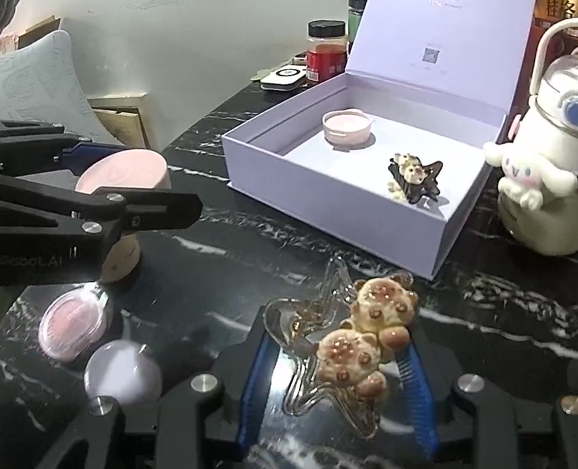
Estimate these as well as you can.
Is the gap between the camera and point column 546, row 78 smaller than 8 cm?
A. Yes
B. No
B
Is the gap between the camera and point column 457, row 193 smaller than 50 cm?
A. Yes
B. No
A
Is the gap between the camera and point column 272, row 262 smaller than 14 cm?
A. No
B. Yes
A
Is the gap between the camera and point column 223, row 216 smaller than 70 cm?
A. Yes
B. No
A
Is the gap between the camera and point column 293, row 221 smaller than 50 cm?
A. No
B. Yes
B
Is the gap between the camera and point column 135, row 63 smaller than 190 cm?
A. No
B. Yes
B
